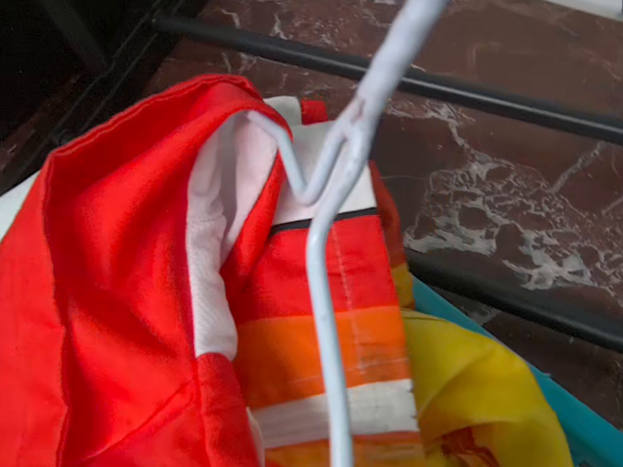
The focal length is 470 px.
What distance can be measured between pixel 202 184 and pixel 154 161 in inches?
0.69

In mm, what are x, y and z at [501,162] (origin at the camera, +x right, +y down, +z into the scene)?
(163, -56, 395)

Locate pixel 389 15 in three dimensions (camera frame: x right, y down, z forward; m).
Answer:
(0.083, -0.211, 0.505)

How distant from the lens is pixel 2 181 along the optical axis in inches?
16.89

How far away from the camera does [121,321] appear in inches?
5.86

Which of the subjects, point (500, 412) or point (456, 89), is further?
point (456, 89)

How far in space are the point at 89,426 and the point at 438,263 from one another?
0.804 feet

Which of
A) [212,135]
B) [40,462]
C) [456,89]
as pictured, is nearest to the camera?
[40,462]

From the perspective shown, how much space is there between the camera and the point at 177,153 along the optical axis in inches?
6.62

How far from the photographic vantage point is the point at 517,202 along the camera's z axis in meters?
0.375

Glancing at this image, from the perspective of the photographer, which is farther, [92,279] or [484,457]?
[484,457]

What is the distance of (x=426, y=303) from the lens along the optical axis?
0.234 m

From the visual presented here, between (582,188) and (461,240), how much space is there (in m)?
0.107

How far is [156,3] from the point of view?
0.514 metres

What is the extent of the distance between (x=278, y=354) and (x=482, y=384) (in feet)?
0.295

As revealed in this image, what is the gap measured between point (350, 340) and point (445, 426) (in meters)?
0.057

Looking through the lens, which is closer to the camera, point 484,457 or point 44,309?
point 44,309

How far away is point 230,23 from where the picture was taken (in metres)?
0.542

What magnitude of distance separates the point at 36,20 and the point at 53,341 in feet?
1.420

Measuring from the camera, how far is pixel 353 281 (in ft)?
0.600

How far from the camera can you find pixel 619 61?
424mm

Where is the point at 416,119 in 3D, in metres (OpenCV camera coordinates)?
(0.097, -0.097, 0.433)

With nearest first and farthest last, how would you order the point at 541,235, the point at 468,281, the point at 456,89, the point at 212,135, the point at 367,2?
the point at 212,135 < the point at 468,281 < the point at 541,235 < the point at 456,89 < the point at 367,2
